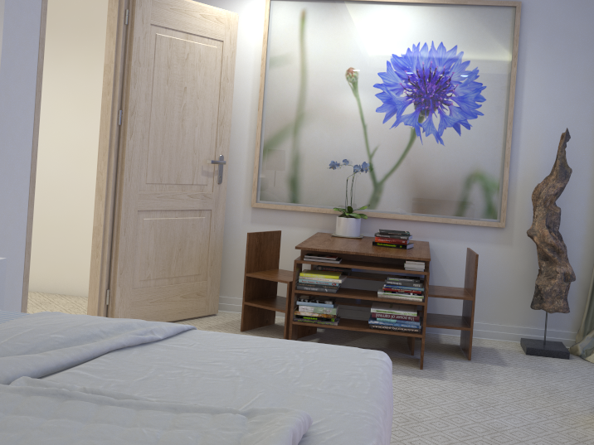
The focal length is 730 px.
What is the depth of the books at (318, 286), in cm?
412.3
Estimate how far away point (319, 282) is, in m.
4.118
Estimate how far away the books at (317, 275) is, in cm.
413.0
